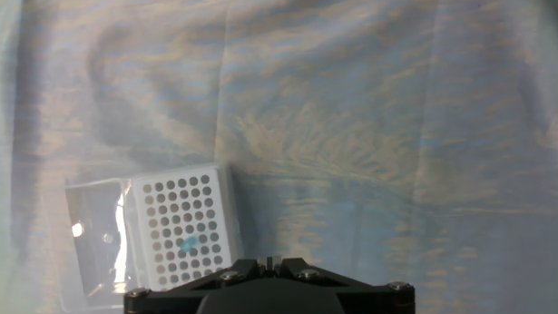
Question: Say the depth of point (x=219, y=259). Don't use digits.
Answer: thirty-seven centimetres

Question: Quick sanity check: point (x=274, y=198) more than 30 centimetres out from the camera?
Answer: yes

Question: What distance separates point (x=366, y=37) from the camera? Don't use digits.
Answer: forty-one centimetres

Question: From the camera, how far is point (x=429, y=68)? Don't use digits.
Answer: forty-one centimetres

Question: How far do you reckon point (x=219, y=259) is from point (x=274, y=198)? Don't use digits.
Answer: nine centimetres

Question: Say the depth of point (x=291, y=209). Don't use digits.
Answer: forty-two centimetres

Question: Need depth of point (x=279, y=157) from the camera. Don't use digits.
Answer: forty-two centimetres

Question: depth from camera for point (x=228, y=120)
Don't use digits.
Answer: forty-two centimetres

